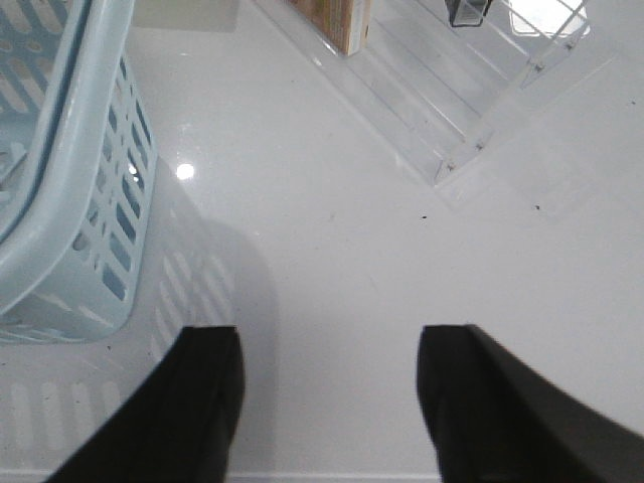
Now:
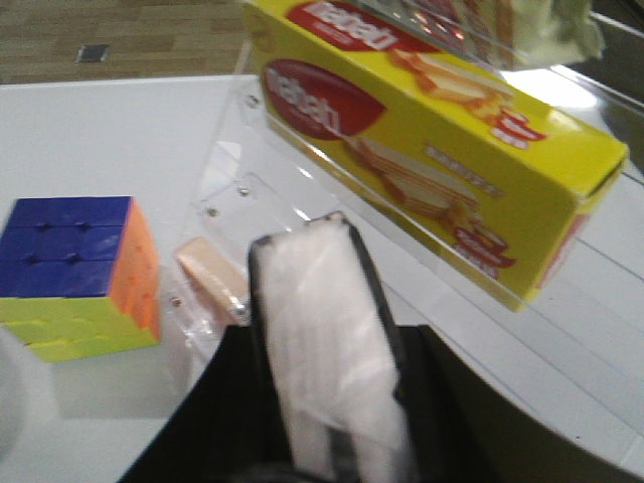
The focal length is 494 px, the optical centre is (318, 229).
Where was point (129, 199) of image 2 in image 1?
out of view
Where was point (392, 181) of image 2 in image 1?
out of view
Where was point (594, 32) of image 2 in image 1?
out of view
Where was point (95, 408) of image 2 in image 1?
[167, 19]
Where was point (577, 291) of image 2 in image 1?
out of view
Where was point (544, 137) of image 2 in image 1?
out of view
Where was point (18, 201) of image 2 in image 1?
out of view
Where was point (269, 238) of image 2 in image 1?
out of view
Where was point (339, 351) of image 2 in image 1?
out of view
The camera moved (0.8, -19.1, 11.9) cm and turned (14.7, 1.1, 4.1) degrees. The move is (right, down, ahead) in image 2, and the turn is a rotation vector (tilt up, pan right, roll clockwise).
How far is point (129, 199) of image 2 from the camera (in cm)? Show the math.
Same point in image 1: out of view, so can't triangulate
Depth by eye ≈ 36.9 cm
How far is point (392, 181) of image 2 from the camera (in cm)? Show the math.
Same point in image 1: out of view, so can't triangulate
Depth by eye ≈ 25.8 cm
